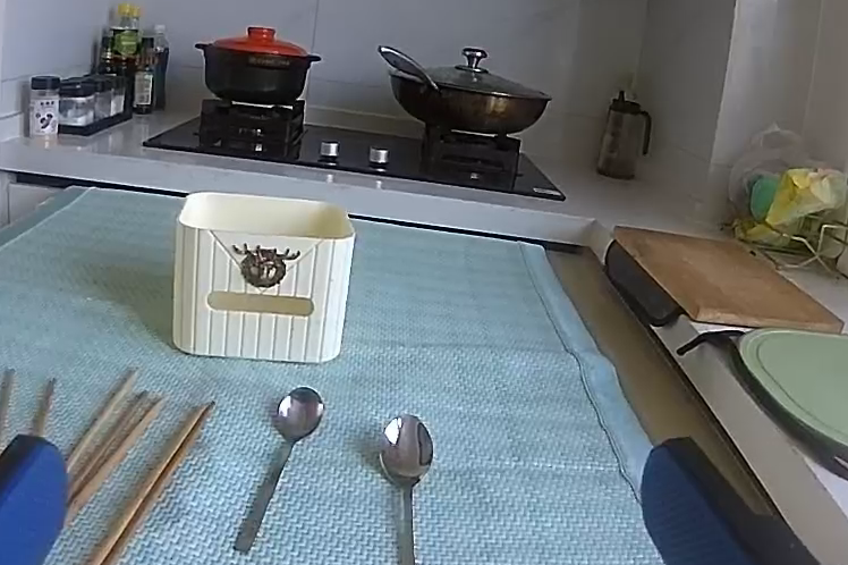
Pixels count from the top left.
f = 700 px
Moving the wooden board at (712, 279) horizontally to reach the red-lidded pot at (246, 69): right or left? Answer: left
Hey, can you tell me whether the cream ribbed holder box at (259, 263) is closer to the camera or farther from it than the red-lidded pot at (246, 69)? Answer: closer
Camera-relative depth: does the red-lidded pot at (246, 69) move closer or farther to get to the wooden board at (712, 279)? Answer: closer
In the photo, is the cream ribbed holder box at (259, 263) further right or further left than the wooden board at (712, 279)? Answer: left
